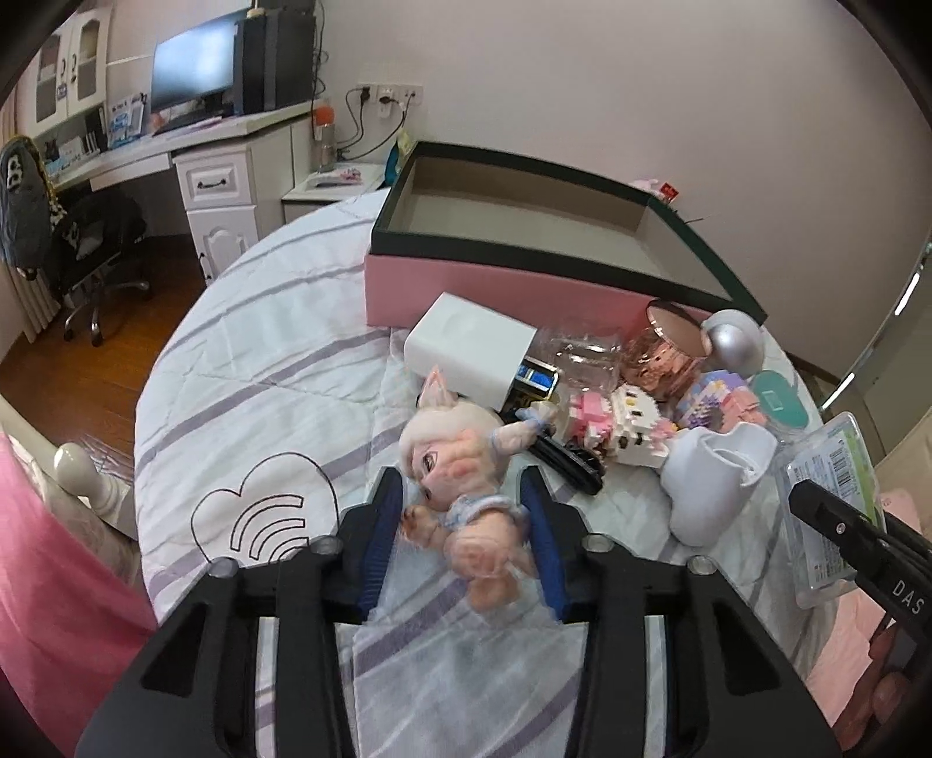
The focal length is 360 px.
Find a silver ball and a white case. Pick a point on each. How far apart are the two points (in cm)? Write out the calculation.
Silver ball: at (735, 351), depth ≈ 16.3 cm
White case: at (477, 346), depth ≈ 15.1 cm
Difference in the image plane ≈ 15.5 cm
Depth difference = 16.3 - 15.1 = 1.2 cm
Total distance = √(difference in the image plane² + depth difference²) = √(15.5² + 1.2²) = 15.5 cm
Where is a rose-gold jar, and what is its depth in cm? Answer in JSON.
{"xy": [664, 356], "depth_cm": 16.4}
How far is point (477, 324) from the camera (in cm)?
15.8
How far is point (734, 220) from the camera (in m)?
1.141
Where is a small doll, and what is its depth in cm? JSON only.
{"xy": [458, 448], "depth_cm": 11.2}
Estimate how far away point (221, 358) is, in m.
0.162
